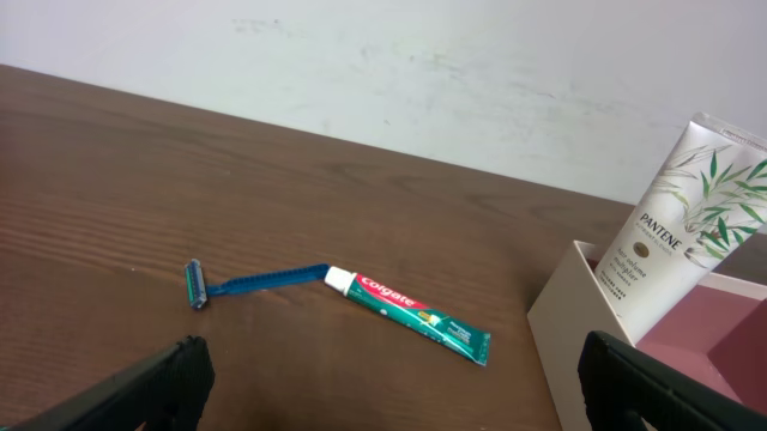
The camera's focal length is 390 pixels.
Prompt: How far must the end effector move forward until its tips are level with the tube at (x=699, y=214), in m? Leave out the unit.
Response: 0.140

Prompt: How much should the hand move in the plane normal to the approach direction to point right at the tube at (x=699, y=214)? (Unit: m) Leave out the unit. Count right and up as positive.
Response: [0.189, -0.029]

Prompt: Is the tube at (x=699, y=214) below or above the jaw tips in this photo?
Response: above

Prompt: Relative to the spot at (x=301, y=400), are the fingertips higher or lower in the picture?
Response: higher

